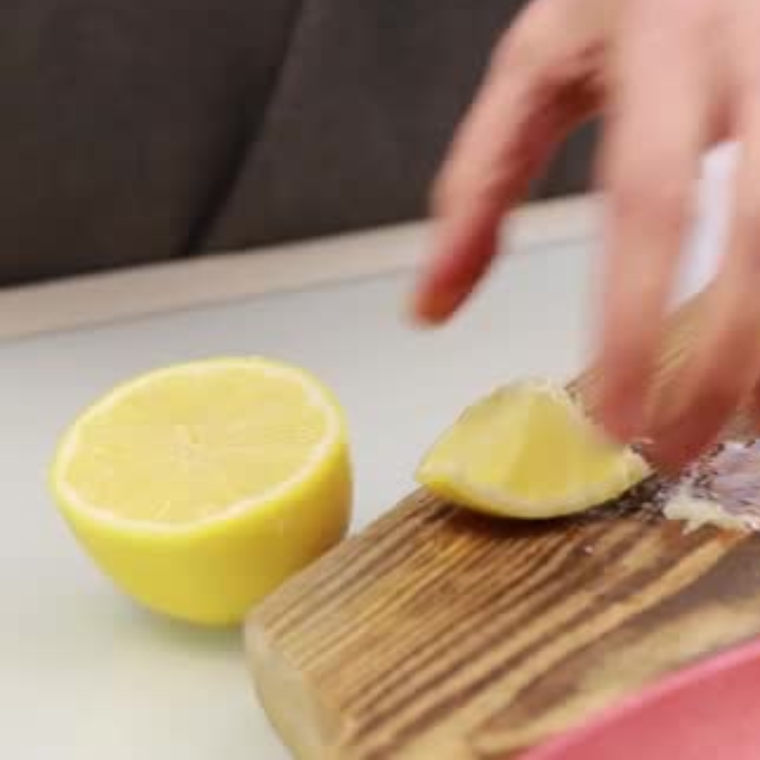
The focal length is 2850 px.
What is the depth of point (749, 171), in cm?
47.0
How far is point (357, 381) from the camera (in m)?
0.719
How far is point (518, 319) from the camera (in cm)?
76.5
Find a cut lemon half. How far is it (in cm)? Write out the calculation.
Location: (206, 482)
Edge pixels: (64, 518), (348, 451)
Size in pixels = √((348 - 64)² + (518 - 451)²) = 292 px
Physical size ≈ 6.1 cm
Distance = focal length × physical size / size in pixels = 2850 × 6.1 / 292 = 59.5 cm
